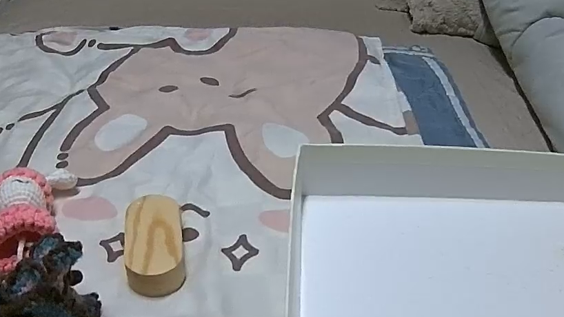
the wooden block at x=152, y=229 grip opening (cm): 4.4
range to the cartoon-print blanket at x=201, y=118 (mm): 528
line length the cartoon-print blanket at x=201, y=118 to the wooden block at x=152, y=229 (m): 0.186
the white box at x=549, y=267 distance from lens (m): 0.367
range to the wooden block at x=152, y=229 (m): 0.385
